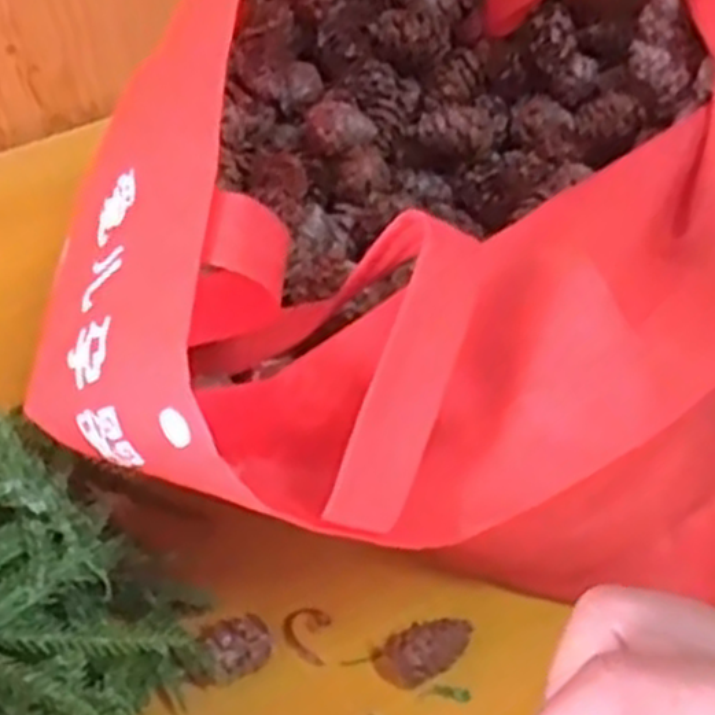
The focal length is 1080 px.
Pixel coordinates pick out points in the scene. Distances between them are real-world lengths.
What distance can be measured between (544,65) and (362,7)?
91mm

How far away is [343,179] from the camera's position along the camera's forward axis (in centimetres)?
46.6

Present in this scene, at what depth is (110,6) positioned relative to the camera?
0.63 meters

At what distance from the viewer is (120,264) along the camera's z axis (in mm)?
355

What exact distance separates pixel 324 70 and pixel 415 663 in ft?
0.89

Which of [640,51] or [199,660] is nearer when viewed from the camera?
[199,660]

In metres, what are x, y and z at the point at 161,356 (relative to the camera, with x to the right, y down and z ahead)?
(-0.056, 0.000, 0.314)

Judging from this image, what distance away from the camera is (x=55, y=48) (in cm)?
62.9

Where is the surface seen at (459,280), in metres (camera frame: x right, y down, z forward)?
(0.031, -0.023, 0.328)

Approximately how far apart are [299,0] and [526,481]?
10.48 inches

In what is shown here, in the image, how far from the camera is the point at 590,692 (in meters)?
0.18

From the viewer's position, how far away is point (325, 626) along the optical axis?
0.43m

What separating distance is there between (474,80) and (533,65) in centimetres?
2.7

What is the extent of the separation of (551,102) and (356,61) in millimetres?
93

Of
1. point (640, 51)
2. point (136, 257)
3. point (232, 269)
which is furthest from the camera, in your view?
point (640, 51)

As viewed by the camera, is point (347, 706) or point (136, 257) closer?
point (136, 257)

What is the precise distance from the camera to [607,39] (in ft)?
1.68

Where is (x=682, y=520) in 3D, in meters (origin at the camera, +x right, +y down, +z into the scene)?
(0.124, 0.062, 0.407)

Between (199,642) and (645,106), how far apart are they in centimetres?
29.3

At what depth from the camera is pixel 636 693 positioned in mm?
182

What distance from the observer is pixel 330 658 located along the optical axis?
0.43m

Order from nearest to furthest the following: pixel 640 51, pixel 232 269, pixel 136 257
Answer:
1. pixel 232 269
2. pixel 136 257
3. pixel 640 51

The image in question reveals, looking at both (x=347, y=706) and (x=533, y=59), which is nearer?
(x=347, y=706)
